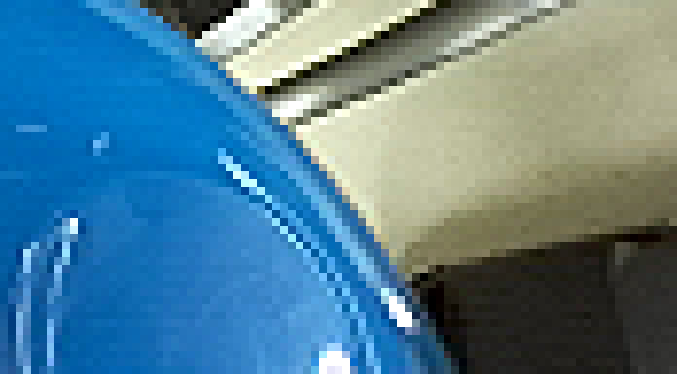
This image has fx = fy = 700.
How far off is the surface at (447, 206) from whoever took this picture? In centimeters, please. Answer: 97.8 cm
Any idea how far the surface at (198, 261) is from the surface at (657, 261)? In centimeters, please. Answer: 46.6 cm
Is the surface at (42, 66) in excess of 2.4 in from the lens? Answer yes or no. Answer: Yes
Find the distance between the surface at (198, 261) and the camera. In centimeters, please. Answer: 17.5 cm
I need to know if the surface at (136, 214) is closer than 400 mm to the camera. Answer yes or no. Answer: Yes
